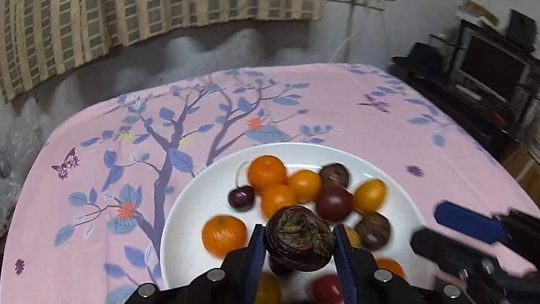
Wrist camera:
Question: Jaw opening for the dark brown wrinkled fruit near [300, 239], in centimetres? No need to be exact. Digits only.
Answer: 3

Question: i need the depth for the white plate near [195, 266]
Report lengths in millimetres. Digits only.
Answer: 189

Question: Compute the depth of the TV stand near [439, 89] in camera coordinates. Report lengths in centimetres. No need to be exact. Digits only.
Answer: 93

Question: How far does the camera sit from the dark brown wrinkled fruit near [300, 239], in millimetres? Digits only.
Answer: 102

